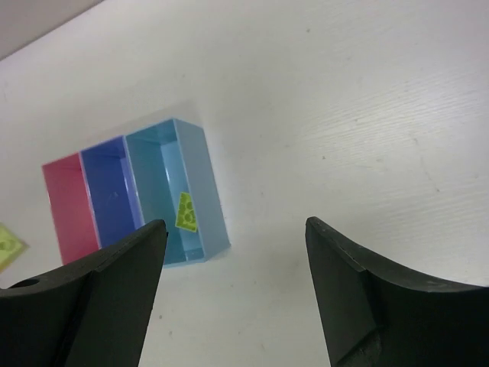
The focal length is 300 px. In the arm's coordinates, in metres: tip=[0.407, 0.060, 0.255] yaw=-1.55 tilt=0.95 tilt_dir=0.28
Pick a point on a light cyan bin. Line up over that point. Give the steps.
Light cyan bin: at (164, 180)
Going straight down, the gripper lands at: (308, 206)
Error right in the picture: about -0.194 m
Error up in the picture: about 0.037 m
Picture right, in the arm's axes = (cos(yaw), sin(yaw)) = (cos(-1.55), sin(-1.55)) = (0.021, -1.000)
Picture up, in the arm's axes = (-sin(yaw), cos(yaw)) = (1.000, 0.021)
Move = error right * picture right + error up * picture up = -0.194 * (0.021, -1.000) + 0.037 * (1.000, 0.021) = (0.033, 0.195) m
Goal = tip + move = (0.407, 0.060) + (0.033, 0.195) = (0.440, 0.255) m
Length of the move = sqrt(0.033^2 + 0.195^2) = 0.198 m
Lined up before moving (within 0.02 m)? 0.198 >= 0.02, so no
